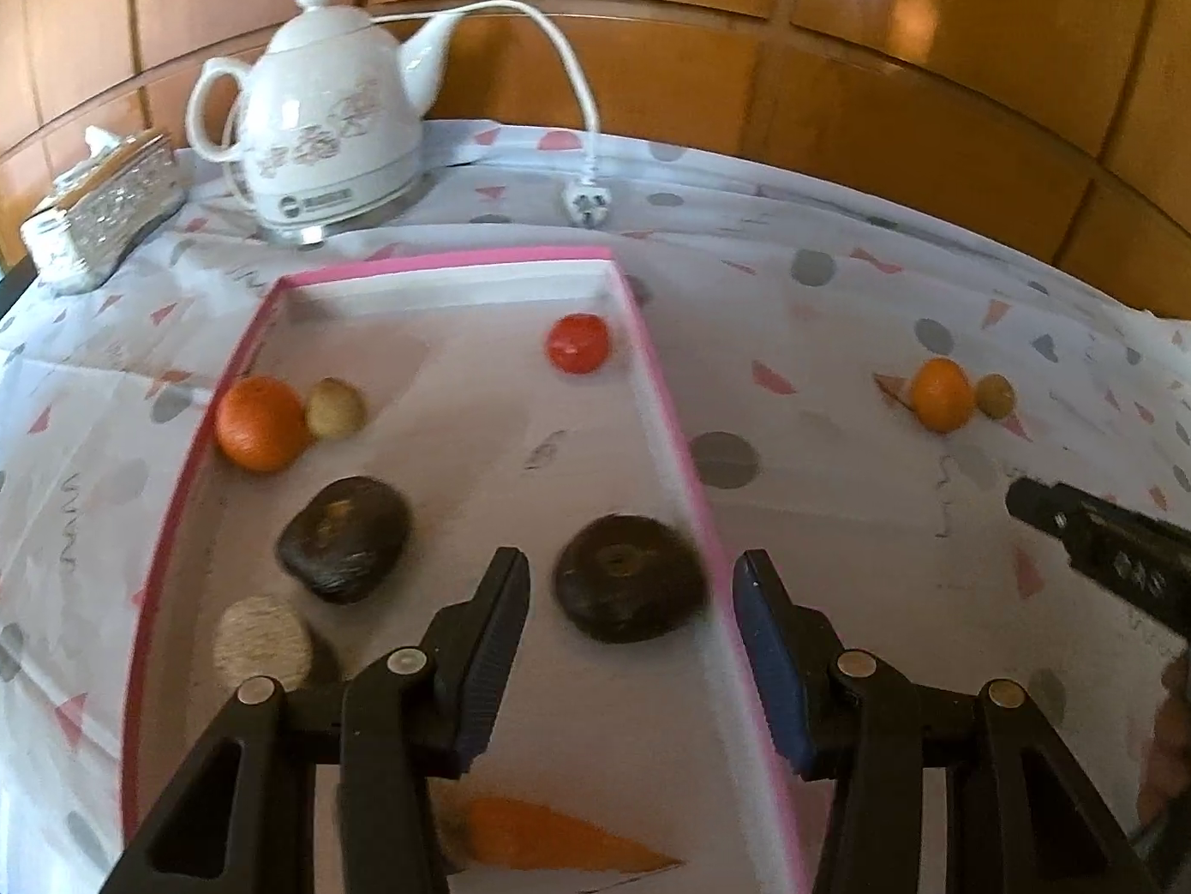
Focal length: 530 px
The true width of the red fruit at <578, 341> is thirty millimetres.
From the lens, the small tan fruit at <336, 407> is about one hundred eighty-two millimetres away.
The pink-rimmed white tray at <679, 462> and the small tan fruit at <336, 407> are one hundred thirty-two millimetres apart.
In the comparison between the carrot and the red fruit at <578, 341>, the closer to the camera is the carrot.
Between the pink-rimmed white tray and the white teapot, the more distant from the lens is the white teapot.
